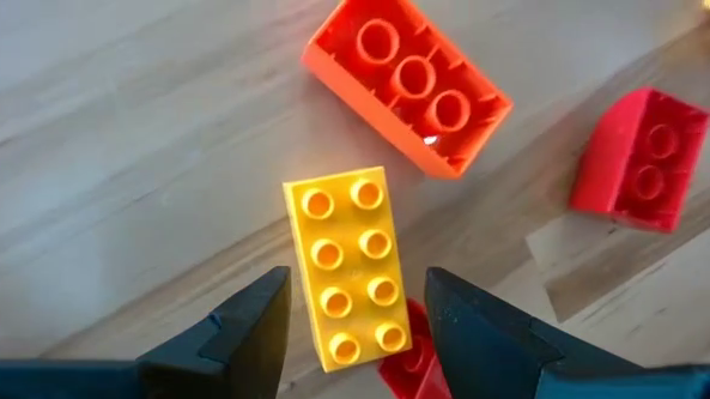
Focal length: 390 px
Suppose an object were set at the exact midpoint of the sloped red block at [639, 158] and the yellow block at [349, 268]. Would it show up right of the sloped red block at [639, 158] in the image?
Answer:
No.
After the wrist spins the camera half a turn around its viewing axis, where would the yellow block at [349, 268] be relative to the sloped red block at [639, 158]: left or right?
Answer:
Right.
If y counts upward from the bottom of the image, does min(y of the yellow block at [349, 268], y of the orange block at [408, 79]) equal the y of the yellow block at [349, 268]?
Answer:
Yes.
